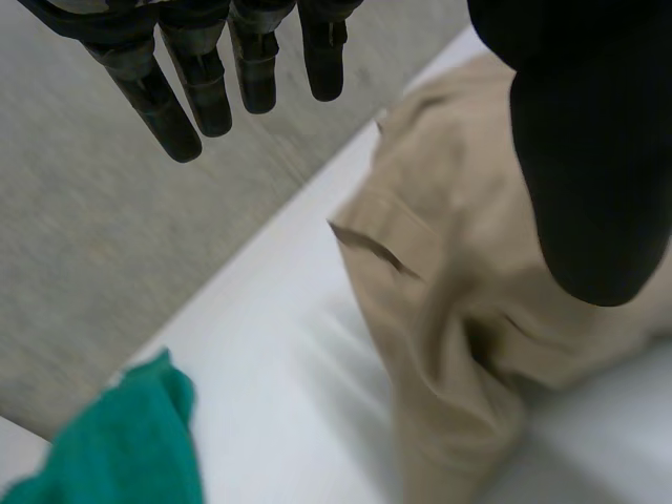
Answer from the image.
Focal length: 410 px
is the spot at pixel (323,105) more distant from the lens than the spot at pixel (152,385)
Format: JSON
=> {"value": true}
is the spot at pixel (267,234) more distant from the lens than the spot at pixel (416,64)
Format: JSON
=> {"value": false}
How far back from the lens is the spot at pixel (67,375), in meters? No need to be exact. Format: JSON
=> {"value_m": 0.61}
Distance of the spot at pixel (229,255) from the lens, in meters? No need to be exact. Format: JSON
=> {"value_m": 0.68}
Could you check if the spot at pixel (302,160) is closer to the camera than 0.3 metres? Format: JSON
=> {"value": false}
